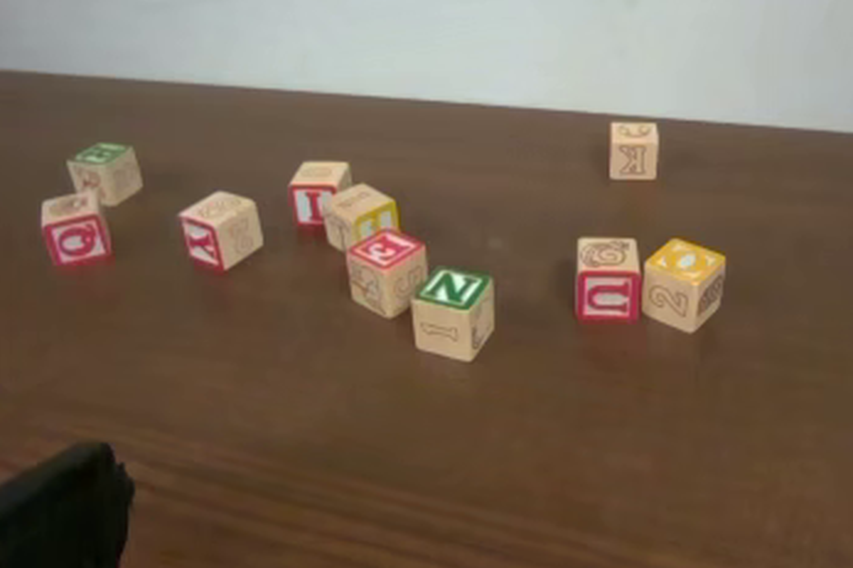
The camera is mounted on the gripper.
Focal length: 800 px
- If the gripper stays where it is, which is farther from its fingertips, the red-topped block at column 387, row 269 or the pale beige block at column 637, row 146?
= pale beige block
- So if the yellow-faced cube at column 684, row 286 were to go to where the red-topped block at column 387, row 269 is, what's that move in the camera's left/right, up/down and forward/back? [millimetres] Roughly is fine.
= left: 145 / up: 7 / forward: 13
